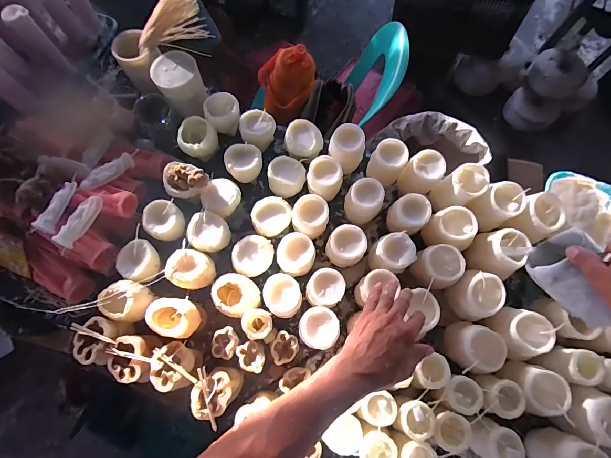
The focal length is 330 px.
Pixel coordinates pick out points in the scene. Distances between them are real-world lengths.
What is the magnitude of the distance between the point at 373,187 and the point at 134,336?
462mm

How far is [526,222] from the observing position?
1.847 ft

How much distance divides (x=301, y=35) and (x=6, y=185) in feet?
4.699

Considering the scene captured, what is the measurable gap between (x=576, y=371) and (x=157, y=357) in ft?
2.084

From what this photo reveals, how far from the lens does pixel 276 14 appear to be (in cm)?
175.9

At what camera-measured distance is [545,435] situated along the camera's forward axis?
1.706 feet

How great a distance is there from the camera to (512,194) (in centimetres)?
56.0

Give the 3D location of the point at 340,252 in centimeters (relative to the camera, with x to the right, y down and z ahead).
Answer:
(5.7, 3.9, 54.6)

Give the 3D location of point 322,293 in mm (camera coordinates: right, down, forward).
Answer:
(27, 104, 532)

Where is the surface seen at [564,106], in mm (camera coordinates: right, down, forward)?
(1092, -517, 1403)

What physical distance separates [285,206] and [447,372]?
1.226 feet

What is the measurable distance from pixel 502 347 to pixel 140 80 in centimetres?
83.2

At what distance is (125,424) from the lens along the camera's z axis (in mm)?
1046

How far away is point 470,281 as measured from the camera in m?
0.537

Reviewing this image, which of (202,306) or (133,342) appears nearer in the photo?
(133,342)

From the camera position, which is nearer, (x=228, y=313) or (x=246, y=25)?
(x=228, y=313)

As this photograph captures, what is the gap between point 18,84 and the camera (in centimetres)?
68.8

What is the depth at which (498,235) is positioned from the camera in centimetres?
55.1

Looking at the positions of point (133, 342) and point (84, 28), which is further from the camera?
point (84, 28)

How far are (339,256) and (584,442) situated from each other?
0.429 metres

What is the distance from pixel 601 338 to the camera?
52.9 centimetres

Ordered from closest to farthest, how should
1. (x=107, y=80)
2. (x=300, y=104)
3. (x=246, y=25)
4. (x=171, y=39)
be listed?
(x=171, y=39)
(x=107, y=80)
(x=300, y=104)
(x=246, y=25)

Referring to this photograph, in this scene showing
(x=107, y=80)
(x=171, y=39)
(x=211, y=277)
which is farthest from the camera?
(x=107, y=80)
